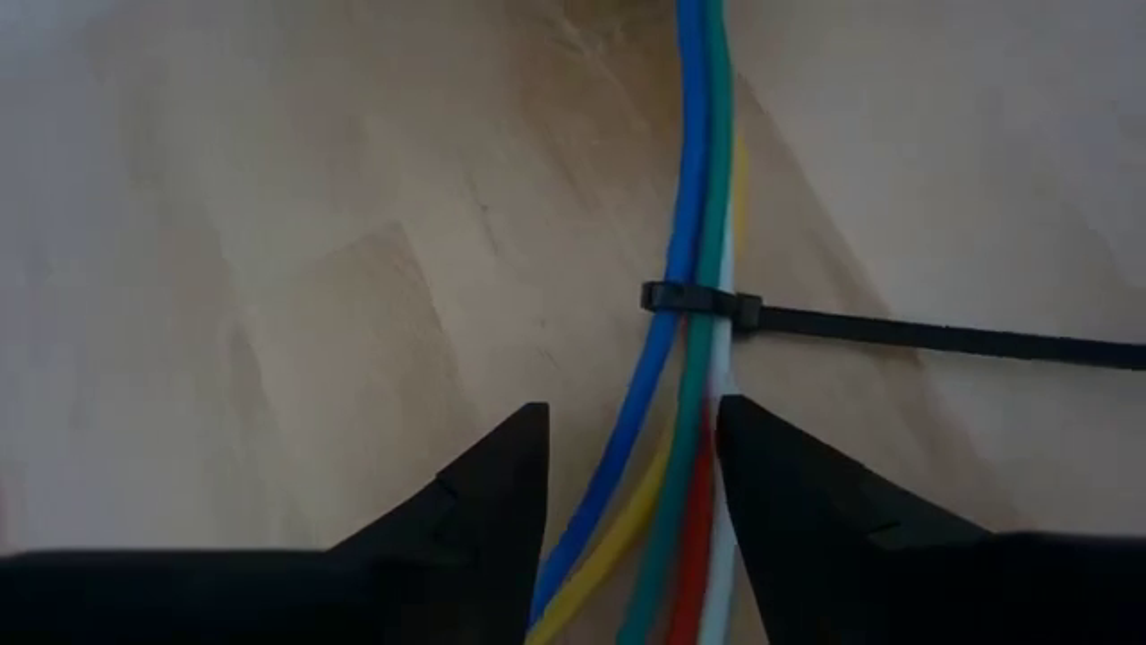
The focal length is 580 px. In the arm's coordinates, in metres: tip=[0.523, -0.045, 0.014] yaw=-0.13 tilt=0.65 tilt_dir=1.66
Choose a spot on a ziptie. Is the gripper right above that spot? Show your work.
Ziptie: pixel (702, 303)
Spot straight below the gripper: (632, 430)
Error right in the image ≈ 0.015 m
Error up in the image ≈ 0.023 m
Image right, in the arm's axes = (cos(yaw), sin(yaw)) = (cos(-0.13), sin(-0.13)) = (0.992, -0.130)
Image up, in the arm's axes = (-sin(yaw), cos(yaw)) = (0.130, 0.992)
Move = error right × image right + error up × image up = 0.015 × (0.992, -0.130) + 0.023 × (0.130, 0.992) = (0.018, 0.021) m
Target = tip + move = (0.523, -0.045) + (0.018, 0.021) = (0.541, -0.024) m
Distance to move = √(0.018² + 0.021²) = 0.028 m
Lined up (within 0.02 m)? 0.028 ≥ 0.02, so no
